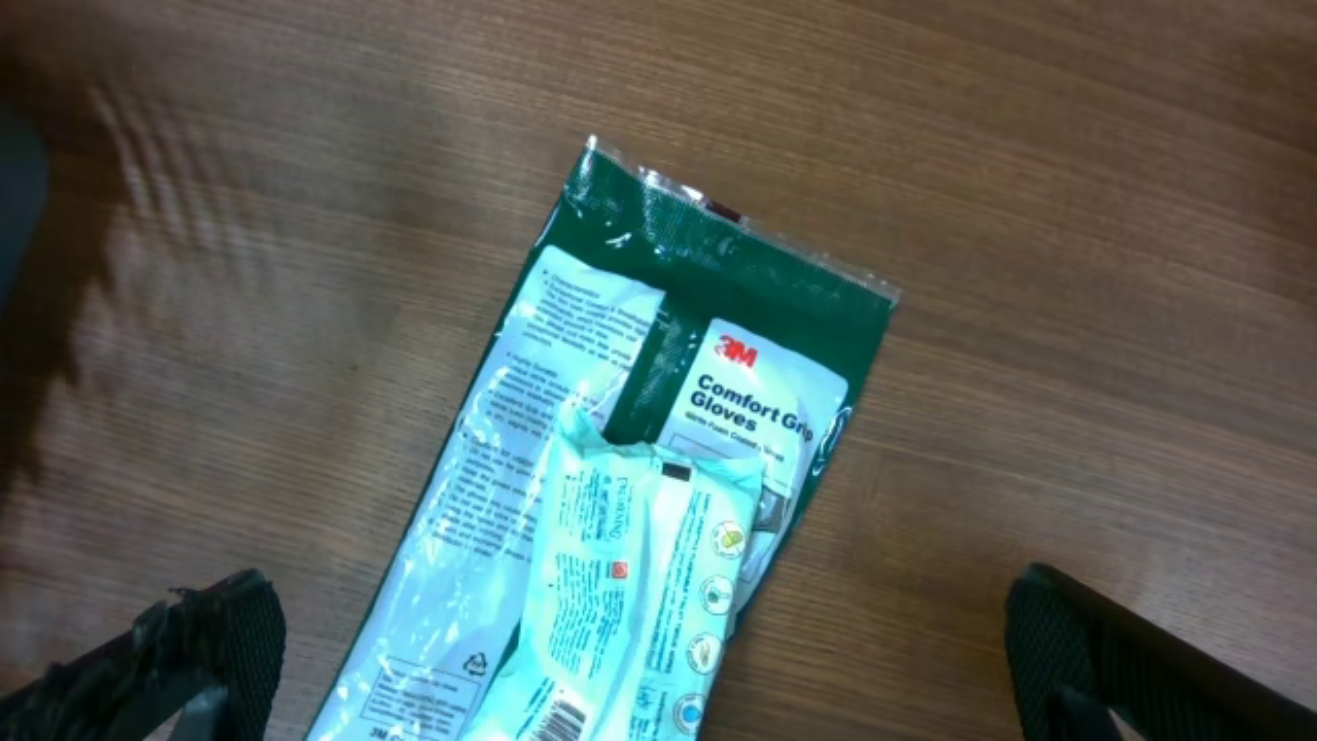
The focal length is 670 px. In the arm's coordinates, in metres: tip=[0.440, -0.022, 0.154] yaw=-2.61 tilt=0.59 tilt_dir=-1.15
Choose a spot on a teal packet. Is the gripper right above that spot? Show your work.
Teal packet: at (684, 328)
Where the gripper would land: (627, 522)
Offset right in the picture ≈ 0.023 m
Offset up in the picture ≈ 0.072 m
Picture right, in the arm's axes = (cos(yaw), sin(yaw)) = (cos(-2.61), sin(-2.61)) = (-0.862, -0.507)
Picture up, in the arm's axes = (-sin(yaw), cos(yaw)) = (0.507, -0.862)
Move = offset right × picture right + offset up × picture up = 0.023 × (-0.862, -0.507) + 0.072 × (0.507, -0.862) = (0.017, -0.074) m
Goal = tip + move = (0.440, -0.022) + (0.017, -0.074) = (0.457, -0.096) m
Distance to move = √(0.017² + (-0.074)²) = 0.076 m
Lined up (within 0.02 m)? 0.076 ≥ 0.02, so no
